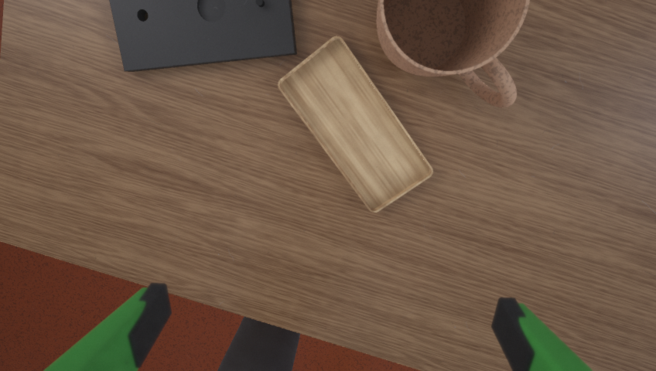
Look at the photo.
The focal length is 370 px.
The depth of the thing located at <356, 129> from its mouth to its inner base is 0.8 centimetres.
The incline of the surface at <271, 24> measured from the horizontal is 0°.
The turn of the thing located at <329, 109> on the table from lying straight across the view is 53°.
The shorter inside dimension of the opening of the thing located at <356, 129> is 6.5 centimetres.
